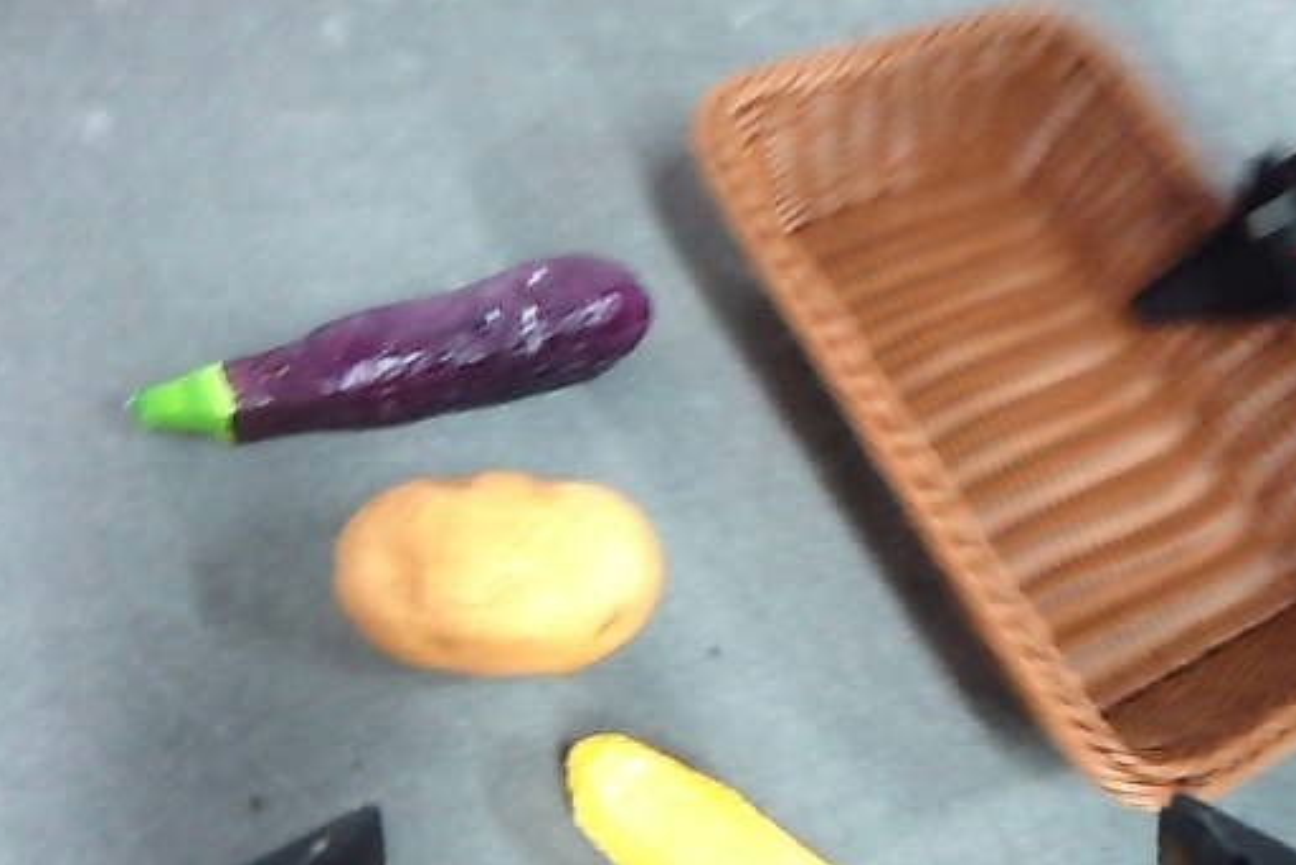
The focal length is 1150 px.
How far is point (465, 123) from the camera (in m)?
0.466
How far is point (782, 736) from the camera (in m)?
0.387
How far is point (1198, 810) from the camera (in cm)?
12.5
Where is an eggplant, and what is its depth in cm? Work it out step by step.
Location: (440, 343)
Endpoints: (183, 432), (647, 294)
Apparent span = √((647 − 183)² + (432 − 294)²) = 484 px
Physical span ≈ 15.9 cm
Depth = focal length × physical span ÷ apparent span = 1150 × 15.9 ÷ 484 = 37.8 cm
